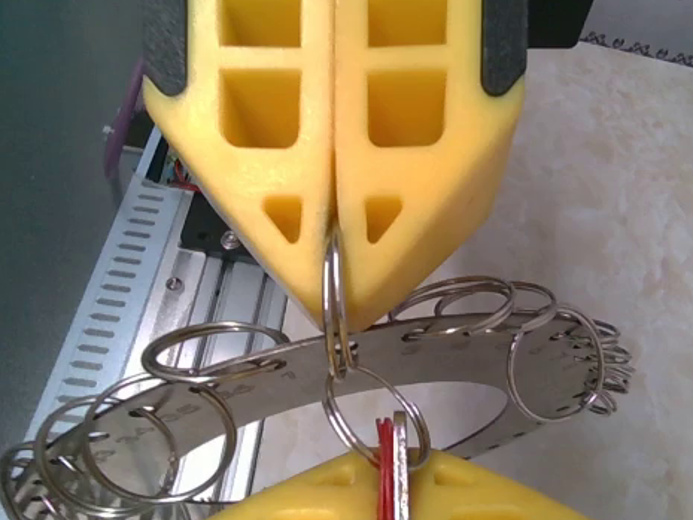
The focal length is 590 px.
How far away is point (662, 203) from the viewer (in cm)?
50.9

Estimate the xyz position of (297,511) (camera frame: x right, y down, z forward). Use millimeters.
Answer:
(-6, 31, 72)

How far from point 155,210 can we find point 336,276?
15.20 inches

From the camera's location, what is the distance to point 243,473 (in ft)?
1.146

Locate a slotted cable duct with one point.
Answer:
[97, 298]

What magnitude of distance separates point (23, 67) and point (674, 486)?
577 millimetres

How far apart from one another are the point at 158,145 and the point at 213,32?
41.4 cm

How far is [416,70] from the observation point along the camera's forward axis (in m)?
0.075

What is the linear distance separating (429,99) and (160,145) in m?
0.423

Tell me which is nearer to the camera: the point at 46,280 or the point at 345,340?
the point at 345,340

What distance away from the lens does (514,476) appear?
36.7 cm

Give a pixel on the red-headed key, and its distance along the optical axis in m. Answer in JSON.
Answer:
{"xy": [391, 441], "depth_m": 0.077}

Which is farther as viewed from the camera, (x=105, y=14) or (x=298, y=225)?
(x=105, y=14)

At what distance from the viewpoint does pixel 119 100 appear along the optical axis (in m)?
0.482

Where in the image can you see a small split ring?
(337, 298)

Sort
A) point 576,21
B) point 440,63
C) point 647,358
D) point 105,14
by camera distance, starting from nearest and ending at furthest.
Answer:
point 440,63
point 576,21
point 647,358
point 105,14

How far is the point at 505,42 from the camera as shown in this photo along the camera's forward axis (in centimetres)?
7.4

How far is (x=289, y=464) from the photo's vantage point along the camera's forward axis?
35.5 cm

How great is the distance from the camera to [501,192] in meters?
0.490

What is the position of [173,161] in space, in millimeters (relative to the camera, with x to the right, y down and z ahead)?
(-130, -75, 456)

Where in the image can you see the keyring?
[274,385]
